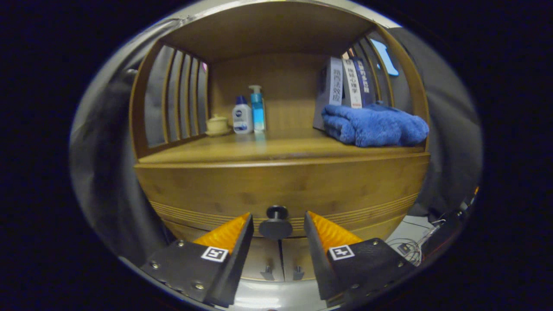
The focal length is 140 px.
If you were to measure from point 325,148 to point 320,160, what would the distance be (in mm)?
30

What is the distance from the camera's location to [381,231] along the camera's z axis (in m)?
0.187

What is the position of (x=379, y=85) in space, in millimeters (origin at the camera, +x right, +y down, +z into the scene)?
(256, -225, 245)

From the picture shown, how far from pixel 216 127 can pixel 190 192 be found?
30.2cm

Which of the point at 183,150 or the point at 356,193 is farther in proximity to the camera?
the point at 183,150

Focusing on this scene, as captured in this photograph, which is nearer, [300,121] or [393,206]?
[393,206]

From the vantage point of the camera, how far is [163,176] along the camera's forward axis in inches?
6.00

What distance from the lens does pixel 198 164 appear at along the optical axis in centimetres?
15.2

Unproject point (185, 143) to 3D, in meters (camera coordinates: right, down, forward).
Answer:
(-0.263, -0.057, 0.330)

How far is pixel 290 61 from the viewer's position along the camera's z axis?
0.399 meters

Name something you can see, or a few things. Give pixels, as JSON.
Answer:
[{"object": "taller clear blue pump bottle", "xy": [257, 108]}]

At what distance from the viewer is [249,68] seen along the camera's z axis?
1.338 ft

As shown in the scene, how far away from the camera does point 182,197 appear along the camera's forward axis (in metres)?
0.163

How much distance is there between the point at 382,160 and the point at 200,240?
8.31 inches

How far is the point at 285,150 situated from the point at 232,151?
73 millimetres

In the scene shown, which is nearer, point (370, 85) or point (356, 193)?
point (356, 193)

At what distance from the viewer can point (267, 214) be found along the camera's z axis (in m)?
0.159

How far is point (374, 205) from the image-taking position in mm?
166
